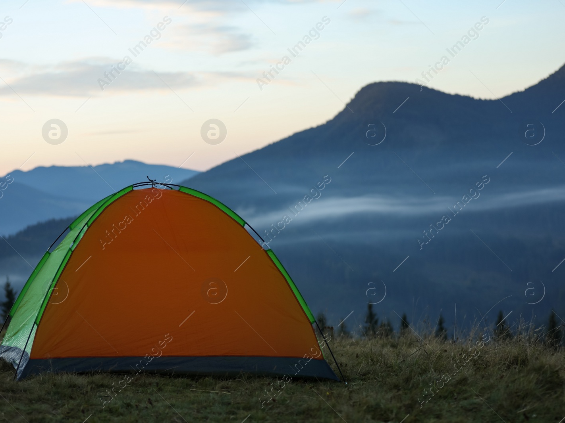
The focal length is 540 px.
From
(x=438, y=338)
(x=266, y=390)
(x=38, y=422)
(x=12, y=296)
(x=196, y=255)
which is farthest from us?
(x=12, y=296)

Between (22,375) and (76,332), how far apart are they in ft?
2.79

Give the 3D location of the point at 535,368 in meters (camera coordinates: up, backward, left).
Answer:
(-1.92, -6.53, -3.09)

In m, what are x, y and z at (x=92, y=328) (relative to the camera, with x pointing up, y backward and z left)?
(-1.67, -7.76, 2.70)

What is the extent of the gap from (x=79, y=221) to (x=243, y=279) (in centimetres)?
282

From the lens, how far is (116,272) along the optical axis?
26.3ft

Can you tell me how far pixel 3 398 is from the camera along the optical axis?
6320 millimetres

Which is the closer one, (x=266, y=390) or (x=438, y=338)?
(x=266, y=390)

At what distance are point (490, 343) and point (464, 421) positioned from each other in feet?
10.2

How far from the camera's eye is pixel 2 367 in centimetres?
778

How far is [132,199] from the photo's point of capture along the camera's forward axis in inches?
334

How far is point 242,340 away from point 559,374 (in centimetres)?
413

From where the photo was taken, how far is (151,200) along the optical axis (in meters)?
8.48

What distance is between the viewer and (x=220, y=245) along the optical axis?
27.3ft

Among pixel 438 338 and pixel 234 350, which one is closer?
pixel 234 350

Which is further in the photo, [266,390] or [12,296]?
[12,296]

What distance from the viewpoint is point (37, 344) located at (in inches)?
295

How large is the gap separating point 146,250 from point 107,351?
1.54m

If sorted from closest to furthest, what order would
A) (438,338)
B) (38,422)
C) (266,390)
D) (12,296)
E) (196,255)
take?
(38,422), (266,390), (196,255), (438,338), (12,296)

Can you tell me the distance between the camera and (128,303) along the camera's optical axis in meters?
7.93

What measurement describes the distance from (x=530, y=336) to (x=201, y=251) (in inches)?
207

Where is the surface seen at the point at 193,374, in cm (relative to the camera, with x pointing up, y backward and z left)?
(-229, -762, 125)

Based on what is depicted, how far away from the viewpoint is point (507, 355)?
7551 mm
